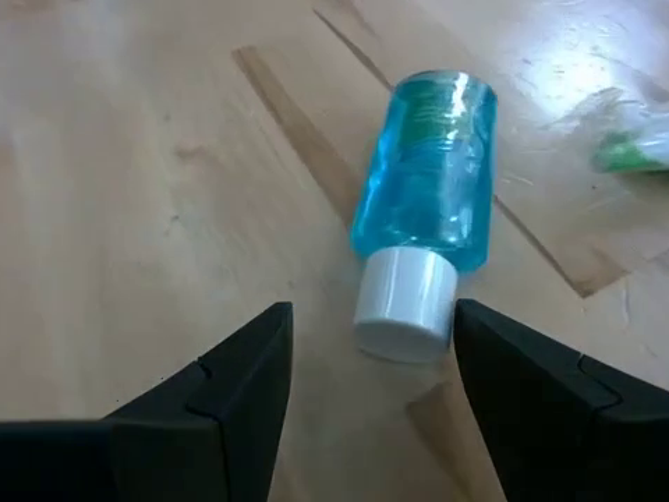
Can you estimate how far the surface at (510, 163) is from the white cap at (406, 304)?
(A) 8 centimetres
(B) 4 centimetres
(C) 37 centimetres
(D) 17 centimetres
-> A
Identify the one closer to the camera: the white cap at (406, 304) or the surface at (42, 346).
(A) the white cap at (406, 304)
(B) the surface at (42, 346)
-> A
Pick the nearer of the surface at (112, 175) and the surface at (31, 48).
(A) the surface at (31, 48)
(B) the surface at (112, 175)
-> B
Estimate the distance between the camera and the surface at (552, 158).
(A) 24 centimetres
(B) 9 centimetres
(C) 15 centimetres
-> C
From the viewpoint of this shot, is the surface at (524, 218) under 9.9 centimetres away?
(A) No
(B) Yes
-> A
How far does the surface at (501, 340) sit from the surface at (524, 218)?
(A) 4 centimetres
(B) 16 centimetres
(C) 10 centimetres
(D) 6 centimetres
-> D
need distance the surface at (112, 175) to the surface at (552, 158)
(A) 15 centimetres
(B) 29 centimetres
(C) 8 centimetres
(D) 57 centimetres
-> A
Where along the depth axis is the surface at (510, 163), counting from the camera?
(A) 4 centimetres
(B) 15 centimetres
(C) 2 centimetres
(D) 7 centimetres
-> B
